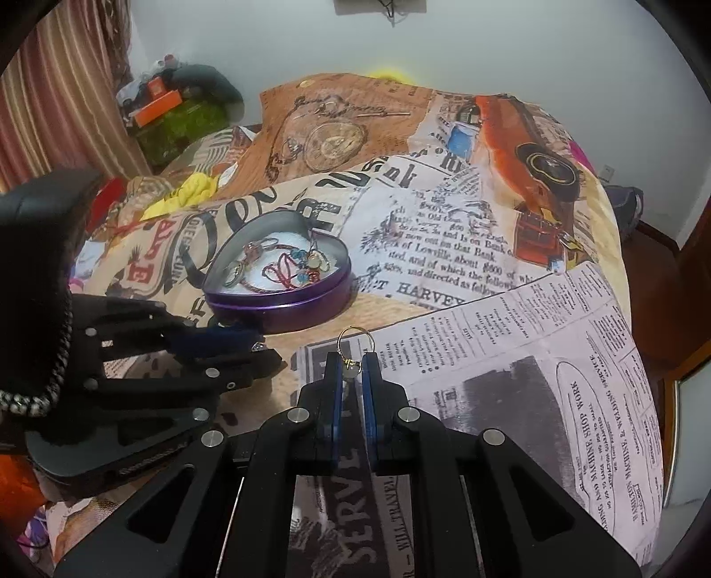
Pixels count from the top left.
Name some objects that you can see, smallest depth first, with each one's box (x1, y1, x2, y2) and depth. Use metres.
1. purple heart-shaped tin: [203, 209, 354, 334]; 0.166 m
2. yellow cloth: [140, 172, 218, 221]; 0.534 m
3. orange box: [134, 90, 183, 128]; 0.927 m

